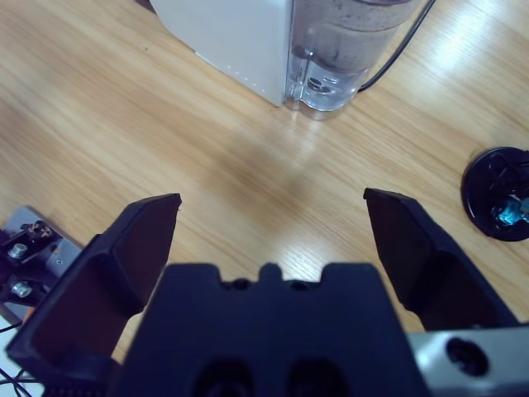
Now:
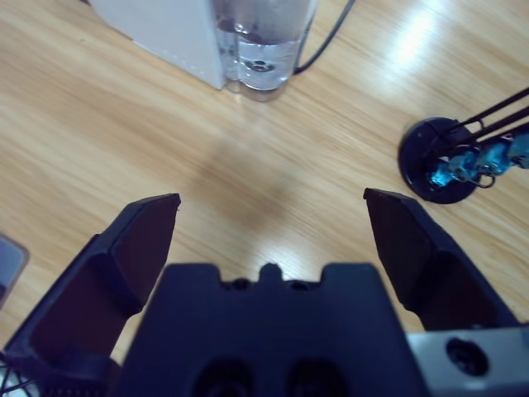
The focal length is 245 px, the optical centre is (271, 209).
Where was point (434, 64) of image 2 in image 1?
[507, 87]
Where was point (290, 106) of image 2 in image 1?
[348, 125]
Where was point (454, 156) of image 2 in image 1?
[526, 197]
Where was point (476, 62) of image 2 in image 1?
out of view
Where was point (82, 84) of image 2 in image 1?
[144, 94]
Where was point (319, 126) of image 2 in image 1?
[377, 149]
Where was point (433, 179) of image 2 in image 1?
[500, 217]
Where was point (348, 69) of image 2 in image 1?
[413, 89]
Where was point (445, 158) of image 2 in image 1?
[517, 197]
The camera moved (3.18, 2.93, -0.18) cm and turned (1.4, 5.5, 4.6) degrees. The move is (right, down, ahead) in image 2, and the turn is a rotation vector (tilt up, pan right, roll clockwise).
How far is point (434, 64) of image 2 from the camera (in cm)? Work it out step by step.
In image 1: (507, 87)
Lens distortion: too large to triangulate
Estimated depth ≈ 32.5 cm
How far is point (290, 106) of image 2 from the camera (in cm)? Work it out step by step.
In image 1: (348, 125)
Lens distortion: small
Without the rotation = (348, 125) rotated by (-1.4, -5.5, -4.6) degrees = (316, 129)
Disparity in x = 316 - 290 = 26 px
Pixels from centre = 316 - 271 = 45 px
Depth = (focal length · move right - pixels from centre · move ahead) / disparity = (245 · 3.18 - 45 · (-0.18)) / 26 = (779.1 - (-8.1)) / 26 = 787.2 / 26 = 30.3 cm
